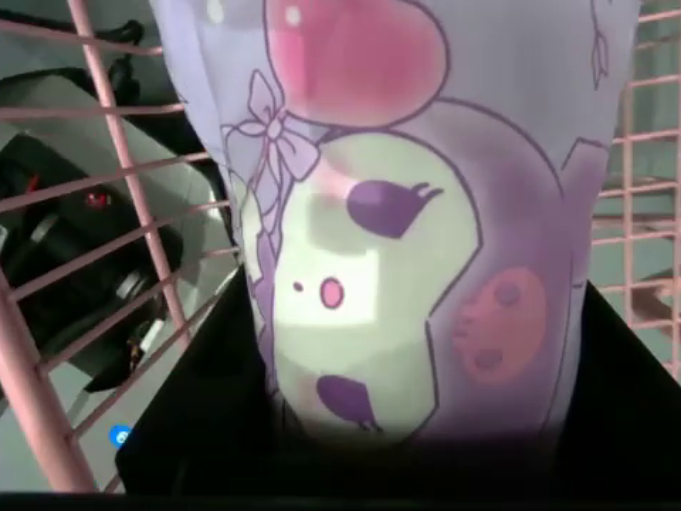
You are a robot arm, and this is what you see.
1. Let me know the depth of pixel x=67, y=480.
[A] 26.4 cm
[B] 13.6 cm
B
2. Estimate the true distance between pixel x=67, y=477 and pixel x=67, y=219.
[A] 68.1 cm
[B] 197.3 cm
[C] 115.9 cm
A
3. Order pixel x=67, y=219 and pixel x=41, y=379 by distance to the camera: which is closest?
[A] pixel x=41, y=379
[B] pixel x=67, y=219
A
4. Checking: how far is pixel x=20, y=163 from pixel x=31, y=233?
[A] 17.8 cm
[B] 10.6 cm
B
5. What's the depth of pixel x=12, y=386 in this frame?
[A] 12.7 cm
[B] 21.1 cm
A
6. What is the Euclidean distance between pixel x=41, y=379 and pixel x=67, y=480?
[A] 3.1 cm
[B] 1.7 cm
A
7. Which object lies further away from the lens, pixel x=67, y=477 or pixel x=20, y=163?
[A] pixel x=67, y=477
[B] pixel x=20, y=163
B
